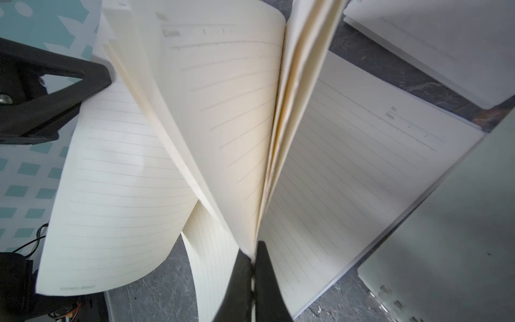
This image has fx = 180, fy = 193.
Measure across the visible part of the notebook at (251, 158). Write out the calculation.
Actual size: about 27.7 cm
Edge pixels: (76, 128), (430, 189)
Size in pixels = sqrt((430 - 76)^2 + (189 - 128)^2) = 359 px
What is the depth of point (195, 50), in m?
0.07
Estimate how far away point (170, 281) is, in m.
0.23
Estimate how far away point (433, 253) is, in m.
0.12
